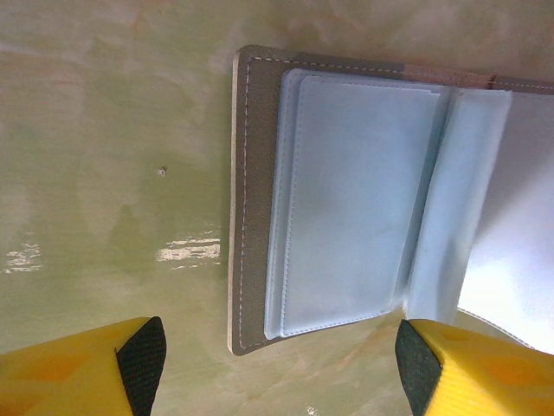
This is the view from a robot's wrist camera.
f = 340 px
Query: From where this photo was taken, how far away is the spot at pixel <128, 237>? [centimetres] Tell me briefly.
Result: About 10.3 centimetres from the camera.
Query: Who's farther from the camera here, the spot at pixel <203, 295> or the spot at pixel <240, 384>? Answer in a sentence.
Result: The spot at pixel <240, 384> sits farther back.
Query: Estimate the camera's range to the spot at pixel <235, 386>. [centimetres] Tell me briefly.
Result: 14.2 centimetres.
